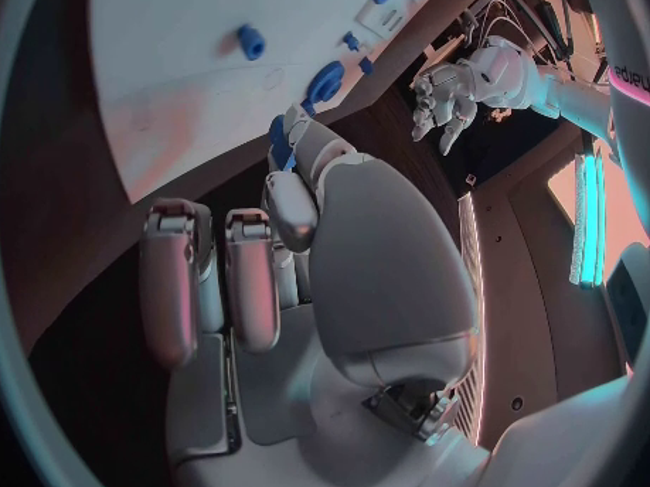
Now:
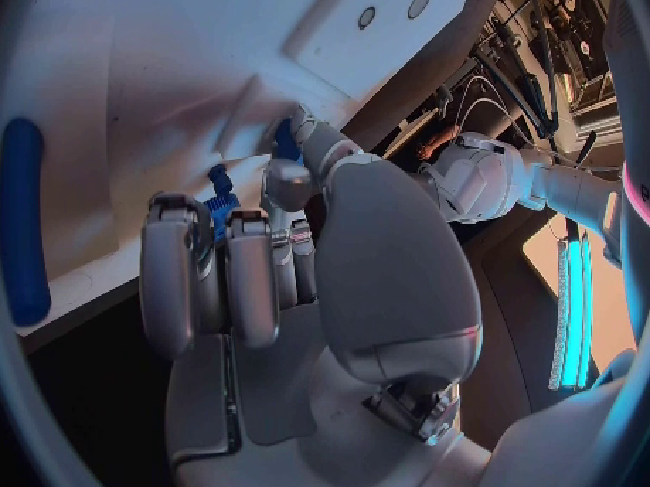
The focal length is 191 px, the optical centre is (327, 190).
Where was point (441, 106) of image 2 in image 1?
[466, 33]
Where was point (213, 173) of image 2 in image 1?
[347, 34]
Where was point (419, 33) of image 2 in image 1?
out of view
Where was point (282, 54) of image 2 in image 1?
out of view
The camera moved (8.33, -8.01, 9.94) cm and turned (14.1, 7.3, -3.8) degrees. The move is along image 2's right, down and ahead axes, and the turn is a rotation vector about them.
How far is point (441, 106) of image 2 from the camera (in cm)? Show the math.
Same point in image 1: (466, 33)
Lens distortion: too large to triangulate
Estimated depth ≈ 118.6 cm
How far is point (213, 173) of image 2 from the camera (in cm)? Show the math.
Same point in image 1: (347, 34)
Lens distortion: too large to triangulate
Estimated depth ≈ 11.9 cm
